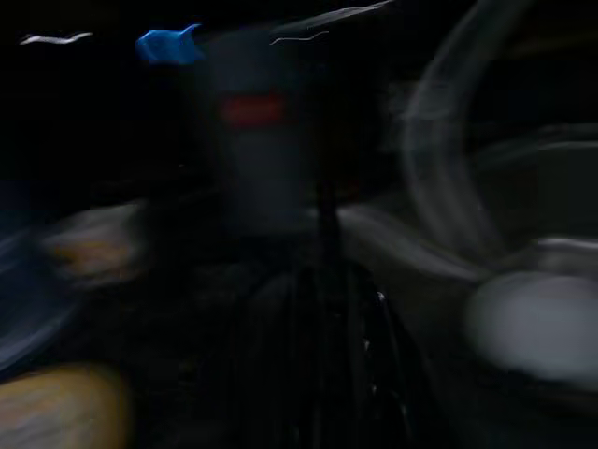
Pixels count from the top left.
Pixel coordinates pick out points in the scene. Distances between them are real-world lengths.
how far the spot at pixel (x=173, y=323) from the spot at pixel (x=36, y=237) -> 7.9 inches.
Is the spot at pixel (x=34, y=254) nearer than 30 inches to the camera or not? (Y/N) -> Y.
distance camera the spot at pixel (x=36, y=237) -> 17.1 inches.
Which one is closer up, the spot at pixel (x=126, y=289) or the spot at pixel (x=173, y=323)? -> The spot at pixel (x=173, y=323).
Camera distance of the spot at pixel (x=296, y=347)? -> 2.9 inches.
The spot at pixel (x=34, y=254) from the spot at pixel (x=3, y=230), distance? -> 1.7 inches.
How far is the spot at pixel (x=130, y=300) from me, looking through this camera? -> 17.3 inches.
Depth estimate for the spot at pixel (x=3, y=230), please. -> 15.6 inches.
